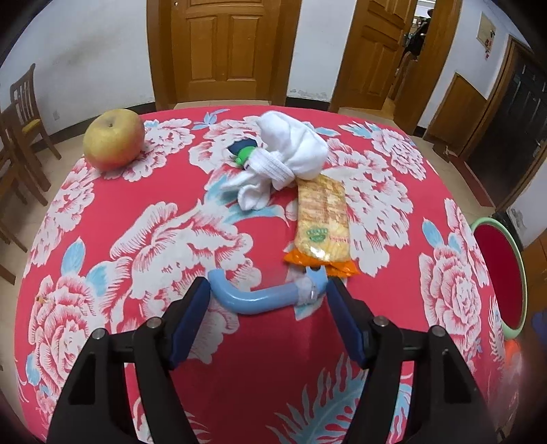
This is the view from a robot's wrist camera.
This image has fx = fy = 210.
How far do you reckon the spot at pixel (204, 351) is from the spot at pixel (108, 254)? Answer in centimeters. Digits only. 10.7
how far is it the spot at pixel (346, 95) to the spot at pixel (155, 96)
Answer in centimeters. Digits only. 161.5
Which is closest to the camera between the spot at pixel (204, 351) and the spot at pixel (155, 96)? spot at pixel (204, 351)
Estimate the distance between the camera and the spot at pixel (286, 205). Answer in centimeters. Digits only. 17.5
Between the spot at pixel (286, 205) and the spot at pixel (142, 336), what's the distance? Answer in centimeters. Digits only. 14.3
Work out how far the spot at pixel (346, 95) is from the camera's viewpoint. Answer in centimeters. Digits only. 156.7
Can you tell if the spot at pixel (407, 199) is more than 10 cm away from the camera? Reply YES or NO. YES.
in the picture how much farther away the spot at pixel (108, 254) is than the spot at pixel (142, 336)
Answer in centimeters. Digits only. 6.9
